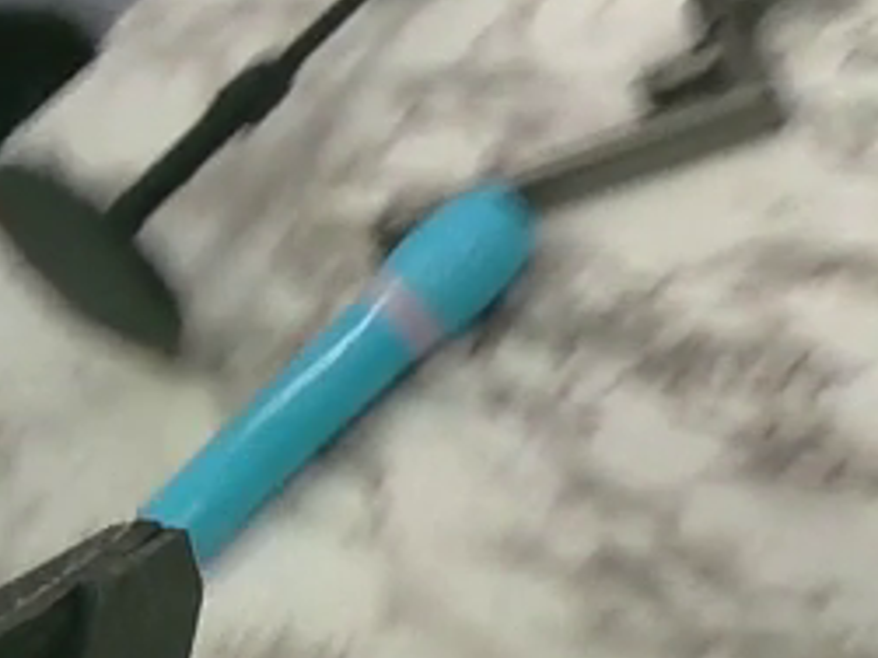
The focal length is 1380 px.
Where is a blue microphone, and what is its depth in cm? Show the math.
Location: (445, 274)
Endpoints: (313, 340), (375, 401)
Apparent size = √((375 - 313)² + (401 - 340)²) = 87 px
True size ≈ 3.6 cm
Distance = focal length · true size / apparent size = 1380 · 3.6 / 87 = 57.1 cm
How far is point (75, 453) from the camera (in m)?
0.609
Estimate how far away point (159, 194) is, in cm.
62.3
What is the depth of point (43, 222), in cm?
57.4
